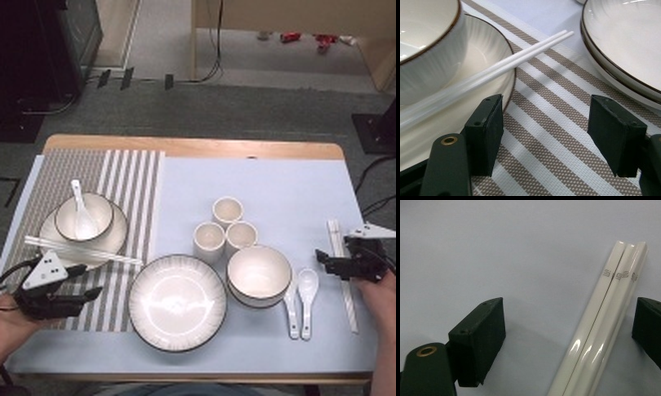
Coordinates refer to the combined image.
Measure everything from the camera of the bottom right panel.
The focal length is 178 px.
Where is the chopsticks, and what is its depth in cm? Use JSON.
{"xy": [602, 322], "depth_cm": 9.8}
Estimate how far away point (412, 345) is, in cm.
10.1
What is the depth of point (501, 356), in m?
0.098
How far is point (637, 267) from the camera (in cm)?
11.1
